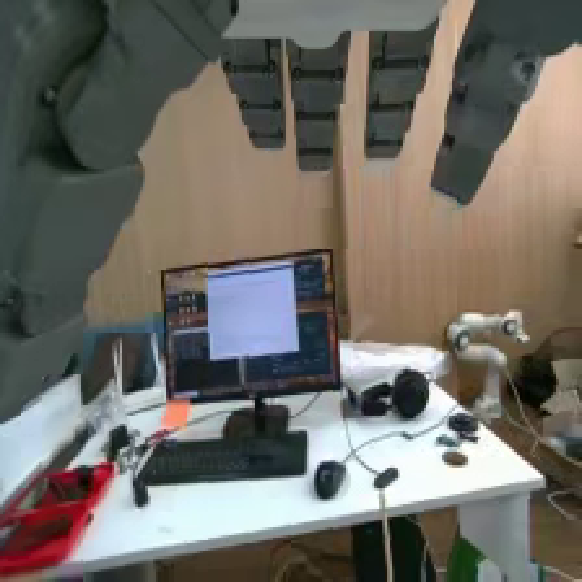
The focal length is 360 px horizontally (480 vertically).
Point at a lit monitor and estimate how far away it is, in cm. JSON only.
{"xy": [255, 318], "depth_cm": 109.6}
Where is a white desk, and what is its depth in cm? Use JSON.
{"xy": [310, 520], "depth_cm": 73.6}
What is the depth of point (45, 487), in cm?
89.7
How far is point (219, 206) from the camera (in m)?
2.653
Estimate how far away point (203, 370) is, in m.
1.103
